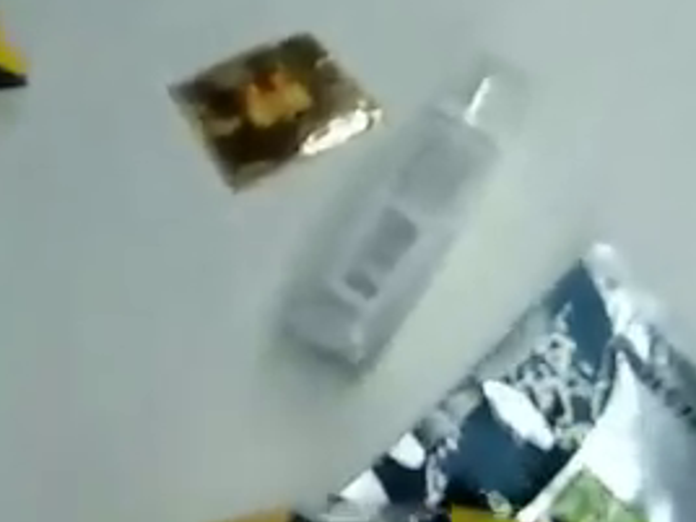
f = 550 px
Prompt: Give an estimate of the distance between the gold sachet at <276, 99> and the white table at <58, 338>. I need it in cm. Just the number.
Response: 12.0

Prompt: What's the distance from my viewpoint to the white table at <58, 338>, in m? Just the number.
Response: 0.159

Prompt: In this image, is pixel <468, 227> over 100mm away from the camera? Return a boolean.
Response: True

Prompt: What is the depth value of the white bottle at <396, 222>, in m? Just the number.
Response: 0.148

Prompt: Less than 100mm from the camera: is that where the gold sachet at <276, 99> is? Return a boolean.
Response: False

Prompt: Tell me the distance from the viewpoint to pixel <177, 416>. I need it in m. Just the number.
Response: 0.151

